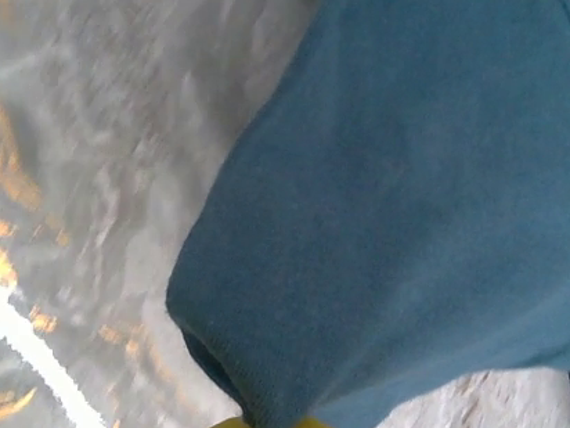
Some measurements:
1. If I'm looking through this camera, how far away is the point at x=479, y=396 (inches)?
Approximately 9.0 in.
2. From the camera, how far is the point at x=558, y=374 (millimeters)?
I'd estimate 239 mm.
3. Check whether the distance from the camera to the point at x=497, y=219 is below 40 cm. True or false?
True.
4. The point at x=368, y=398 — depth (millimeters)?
About 194 mm.
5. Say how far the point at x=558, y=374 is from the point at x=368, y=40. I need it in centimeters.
Best guess: 17.1 cm.
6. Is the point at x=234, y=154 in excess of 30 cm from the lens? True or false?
False.
